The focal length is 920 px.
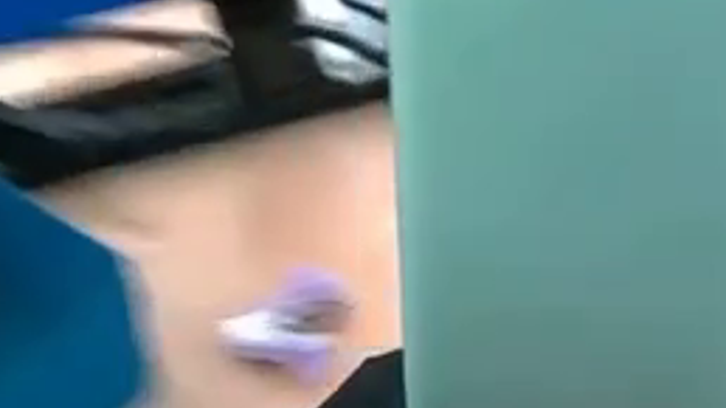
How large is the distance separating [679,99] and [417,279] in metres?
0.019

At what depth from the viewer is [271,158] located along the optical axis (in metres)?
0.535

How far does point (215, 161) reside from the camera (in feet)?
1.777

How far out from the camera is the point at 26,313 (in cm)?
45.1

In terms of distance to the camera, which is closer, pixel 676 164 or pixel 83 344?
pixel 676 164

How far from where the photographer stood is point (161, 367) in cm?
43.1

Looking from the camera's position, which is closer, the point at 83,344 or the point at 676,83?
the point at 676,83

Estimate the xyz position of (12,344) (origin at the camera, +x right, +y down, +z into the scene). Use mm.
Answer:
(-161, 65, 437)

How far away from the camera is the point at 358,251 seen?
0.465 m

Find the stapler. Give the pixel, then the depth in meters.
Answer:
(665, 139), 0.051 meters

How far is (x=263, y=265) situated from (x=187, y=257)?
0.042 meters

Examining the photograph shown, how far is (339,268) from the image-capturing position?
0.459 metres

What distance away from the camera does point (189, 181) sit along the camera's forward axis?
1.744 ft

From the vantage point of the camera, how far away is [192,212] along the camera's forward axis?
51.0 cm

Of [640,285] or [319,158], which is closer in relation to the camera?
[640,285]

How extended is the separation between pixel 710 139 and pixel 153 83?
1.819 ft

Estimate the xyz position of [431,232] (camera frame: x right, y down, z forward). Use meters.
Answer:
(0.004, 0.002, 0.055)

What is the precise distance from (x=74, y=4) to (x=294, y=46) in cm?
162.1
